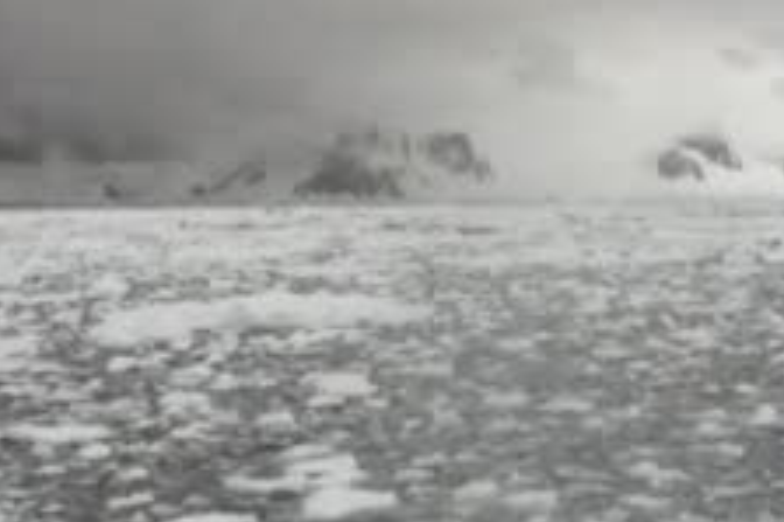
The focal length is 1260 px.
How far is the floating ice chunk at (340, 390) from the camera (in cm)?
658.2
